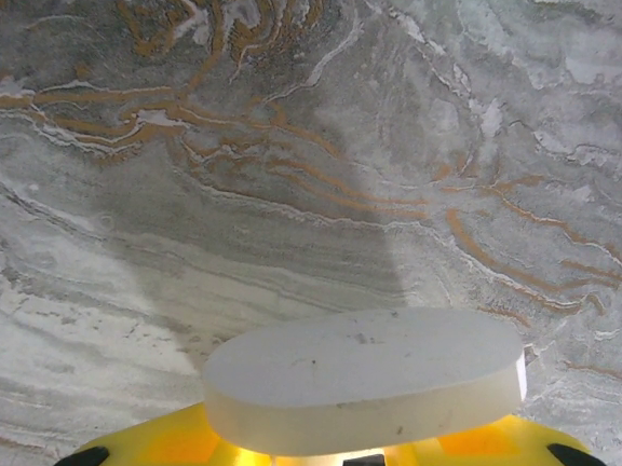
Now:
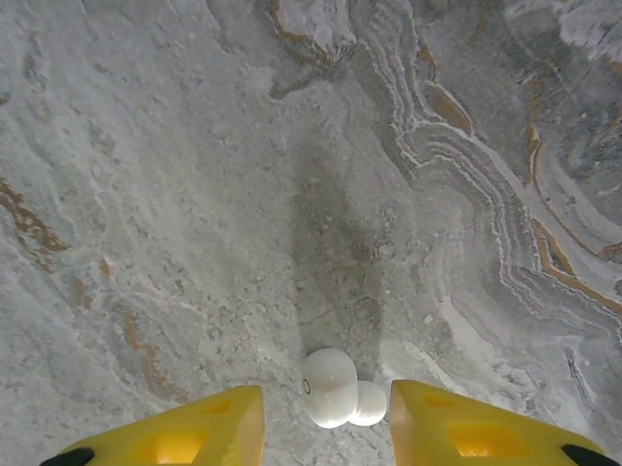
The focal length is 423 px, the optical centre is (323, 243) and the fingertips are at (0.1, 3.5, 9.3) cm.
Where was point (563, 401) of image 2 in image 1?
[50, 249]
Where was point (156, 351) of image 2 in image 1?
out of view
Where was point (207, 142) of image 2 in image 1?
out of view
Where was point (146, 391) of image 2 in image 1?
out of view
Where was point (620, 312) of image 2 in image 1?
[16, 105]
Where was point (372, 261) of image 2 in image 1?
out of view
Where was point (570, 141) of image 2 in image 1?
out of view
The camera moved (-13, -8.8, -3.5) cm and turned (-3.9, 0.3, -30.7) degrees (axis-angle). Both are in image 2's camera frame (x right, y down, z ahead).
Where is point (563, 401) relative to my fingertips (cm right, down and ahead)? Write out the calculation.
Same point in image 1: (50, 249)
Lens distortion: small
Corrected for the turn = (50, 249) rotated by (3.9, -0.3, 30.7) degrees = (87, 78)
Parallax in x = 87 - 563 = -476 px
Pixels from centre = 87 - 323 = -236 px
Depth = (focal length * move right - pixels from centre * move ahead) / parallax = (423 * (-13) - (-236) * (-3.5)) / (-476) = (-5499 - 826) / (-476) = -6325 / (-476) = 13.3 cm
Right of the camera = (x - centre x) * depth / focal length = (563 - 323) * 13.3 / 423 = 7.5 cm
Down from the camera = (y - centre y) * depth / focal length = (401 - 243) * 13.3 / 423 = 5.0 cm
From the fingertips = (right, down, depth) - fingertips = (7.5, 5.0, 13.3) - (0.1, 3.5, 9.3) = (7.4, 1.5, 4.0) cm
Between the fingers? no
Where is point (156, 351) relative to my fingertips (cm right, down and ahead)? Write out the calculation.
Same point in image 1: out of view, so can't triangulate
Depth: about 11.7 cm
Right of the camera = (x - centre x) * depth / focal length = (156 - 323) * 11.7 / 423 = -4.6 cm
Down from the camera = (y - centre y) * depth / focal length = (351 - 243) * 11.7 / 423 = 3.0 cm
From the fingertips = (right, down, depth) - fingertips = (-4.6, 3.0, 11.7) - (0.1, 3.5, 9.3) = (-4.7, -0.5, 2.4) cm
Between the fingers? no
